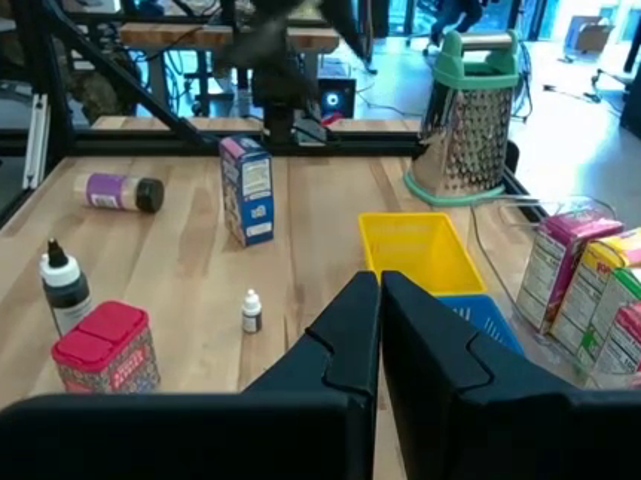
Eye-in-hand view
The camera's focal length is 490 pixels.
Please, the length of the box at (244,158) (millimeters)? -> 133 millimeters.
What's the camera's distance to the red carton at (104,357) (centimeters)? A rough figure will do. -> 36 centimeters.
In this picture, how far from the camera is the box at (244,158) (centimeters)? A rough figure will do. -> 56 centimeters.
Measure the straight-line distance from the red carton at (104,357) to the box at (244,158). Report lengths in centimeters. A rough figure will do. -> 27 centimeters.
